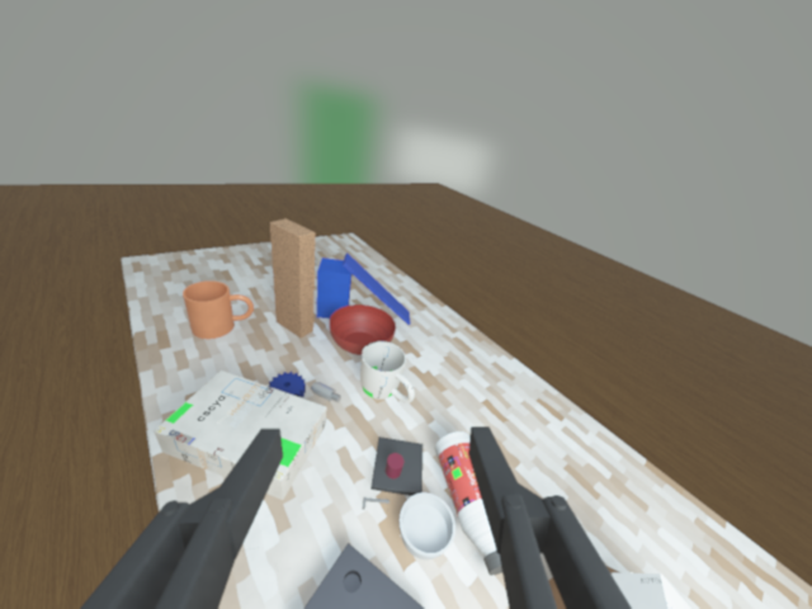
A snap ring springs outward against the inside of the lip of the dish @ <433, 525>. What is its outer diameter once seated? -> roughly 2.3 inches
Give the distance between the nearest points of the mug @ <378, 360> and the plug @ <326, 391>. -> roughly 1.5 inches
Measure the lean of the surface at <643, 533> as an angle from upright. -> roughly 90°
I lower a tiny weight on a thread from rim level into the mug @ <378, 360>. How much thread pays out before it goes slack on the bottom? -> roughly 2.4 inches
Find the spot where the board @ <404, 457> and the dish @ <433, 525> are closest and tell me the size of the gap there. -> roughly 0.3 inches
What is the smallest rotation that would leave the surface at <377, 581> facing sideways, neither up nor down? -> roughly 90°
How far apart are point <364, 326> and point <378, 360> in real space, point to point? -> roughly 4.5 inches
